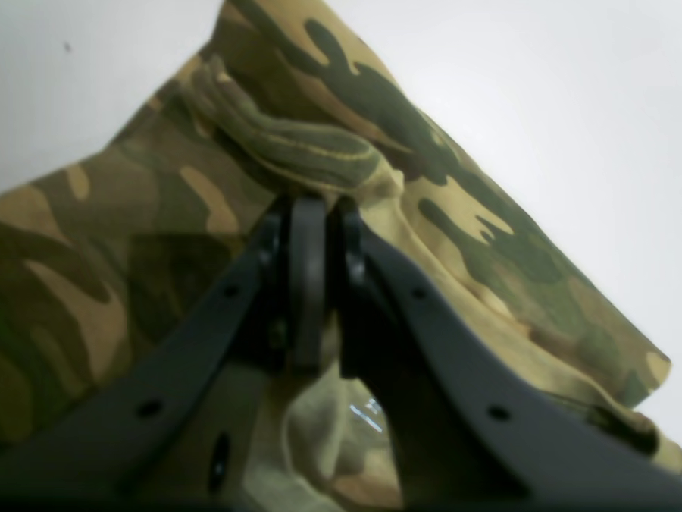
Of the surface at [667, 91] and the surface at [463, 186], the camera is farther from the surface at [667, 91].
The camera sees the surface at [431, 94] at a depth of 169 millimeters.
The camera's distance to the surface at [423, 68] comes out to 168 millimeters.
